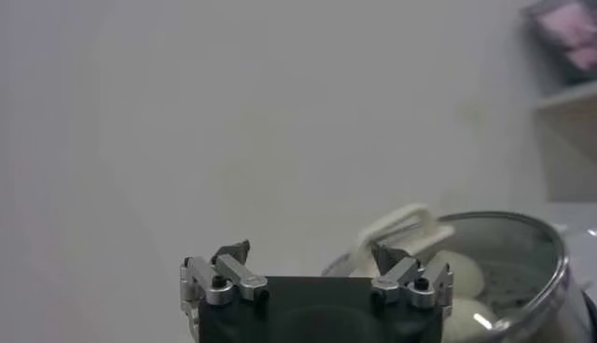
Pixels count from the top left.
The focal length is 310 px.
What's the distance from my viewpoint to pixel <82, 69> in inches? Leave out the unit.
25.0
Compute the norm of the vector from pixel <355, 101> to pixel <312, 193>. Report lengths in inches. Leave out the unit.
9.6
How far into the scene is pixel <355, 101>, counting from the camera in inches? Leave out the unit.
29.0
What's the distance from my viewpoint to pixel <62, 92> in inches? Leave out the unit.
24.8
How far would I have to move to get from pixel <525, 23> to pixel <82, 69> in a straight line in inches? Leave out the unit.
43.1
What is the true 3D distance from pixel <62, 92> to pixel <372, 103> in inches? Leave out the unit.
26.7
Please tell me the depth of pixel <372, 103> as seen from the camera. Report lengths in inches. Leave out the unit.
29.3
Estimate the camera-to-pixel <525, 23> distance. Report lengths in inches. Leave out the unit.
32.4
